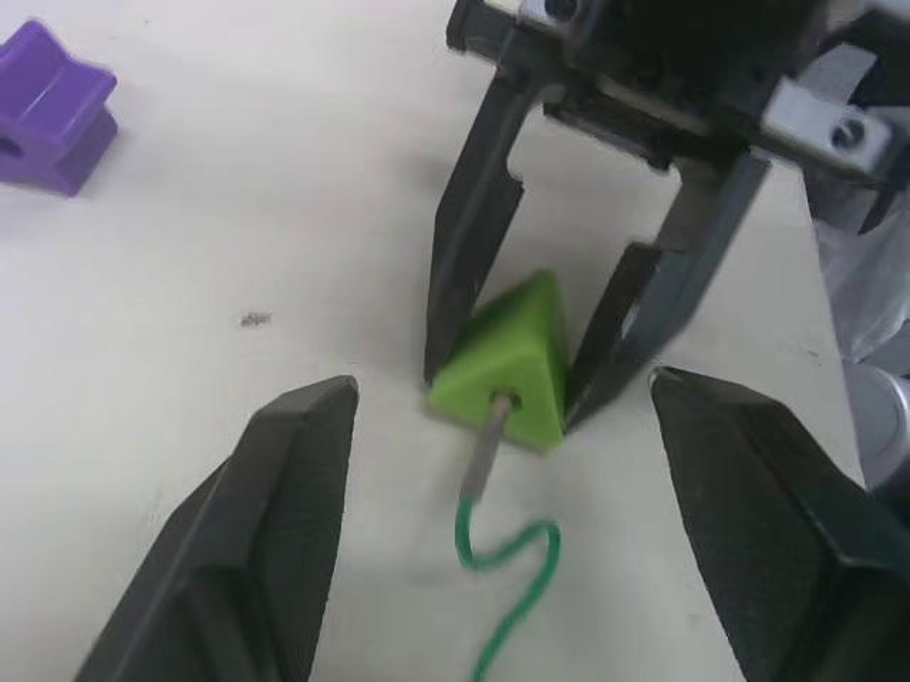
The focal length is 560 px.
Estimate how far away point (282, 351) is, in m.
0.137
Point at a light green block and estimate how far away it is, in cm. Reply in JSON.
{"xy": [509, 348], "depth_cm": 11.8}
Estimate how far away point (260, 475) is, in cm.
6.2
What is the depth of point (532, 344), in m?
0.117
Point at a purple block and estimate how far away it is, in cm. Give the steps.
Pixel: (59, 128)
Edge pixels: (58, 43), (58, 191)
Span in pixels = 191 - 43 = 148 px
Physical span ≈ 3.7 cm
Distance from the camera = focal length · physical span / span in pixels = 560 · 3.7 / 148 = 14.0 cm
